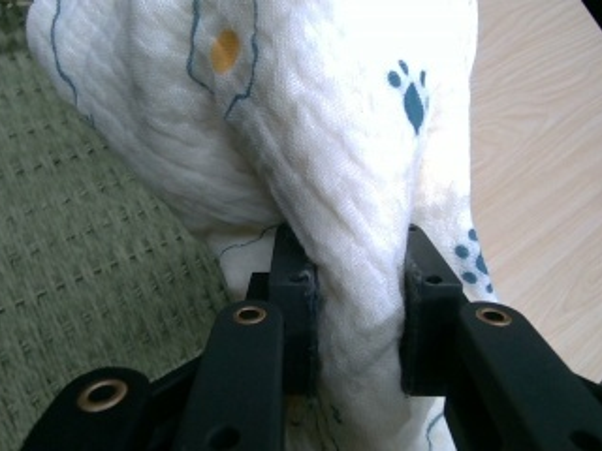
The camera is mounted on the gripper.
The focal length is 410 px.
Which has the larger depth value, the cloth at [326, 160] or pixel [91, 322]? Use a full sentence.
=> In terms of distance to the camera, between the cloth at [326, 160] and pixel [91, 322] the larger belongs to pixel [91, 322].
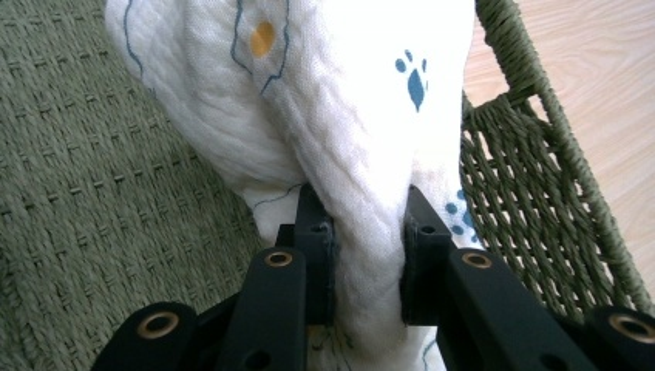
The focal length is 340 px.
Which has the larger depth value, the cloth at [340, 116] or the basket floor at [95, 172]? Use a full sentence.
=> In terms of distance to the camera, between the cloth at [340, 116] and the basket floor at [95, 172] the larger belongs to the basket floor.
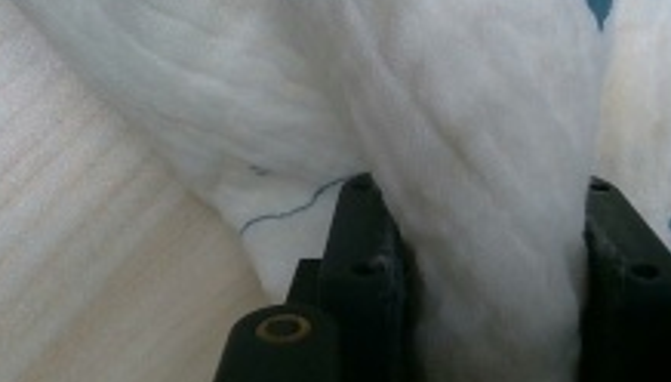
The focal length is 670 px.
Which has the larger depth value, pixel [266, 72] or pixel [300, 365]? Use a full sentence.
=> In terms of distance to the camera, between pixel [266, 72] and pixel [300, 365] the larger belongs to pixel [266, 72].
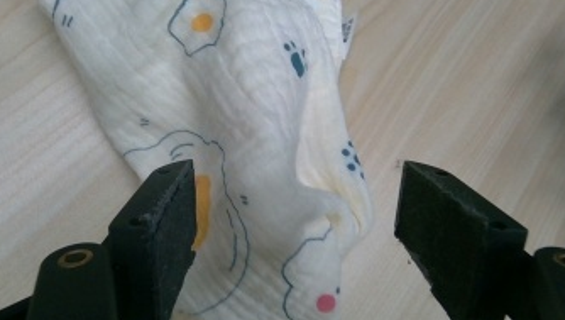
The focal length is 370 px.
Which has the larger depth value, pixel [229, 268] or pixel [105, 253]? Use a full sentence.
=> In terms of distance to the camera, between pixel [229, 268] and pixel [105, 253] the larger belongs to pixel [229, 268].
